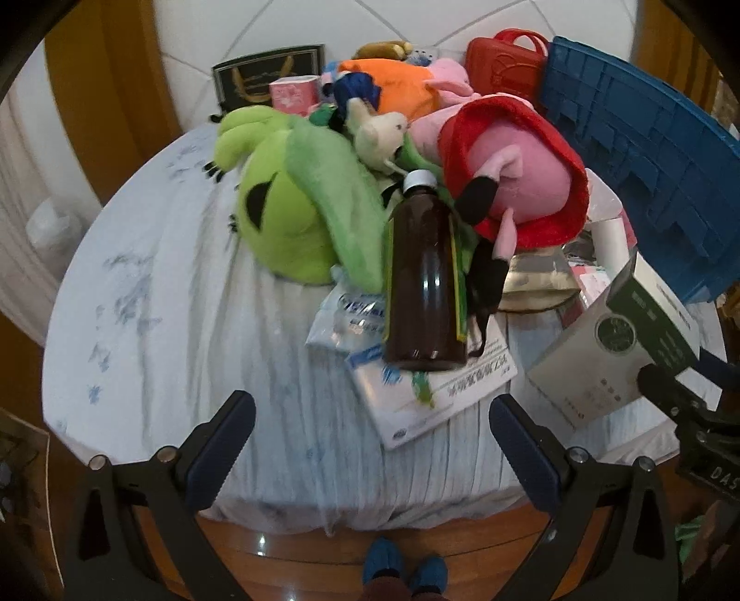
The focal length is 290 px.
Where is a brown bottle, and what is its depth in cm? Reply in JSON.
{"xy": [423, 278], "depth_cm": 14.6}
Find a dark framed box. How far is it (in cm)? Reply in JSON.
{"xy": [263, 79], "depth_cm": 40.6}
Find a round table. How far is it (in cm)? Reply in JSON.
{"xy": [152, 324], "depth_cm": 23.8}
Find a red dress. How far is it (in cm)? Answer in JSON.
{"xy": [513, 171], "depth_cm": 13.6}
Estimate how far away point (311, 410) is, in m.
0.20
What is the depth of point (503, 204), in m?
0.15
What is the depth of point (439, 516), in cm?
19.0
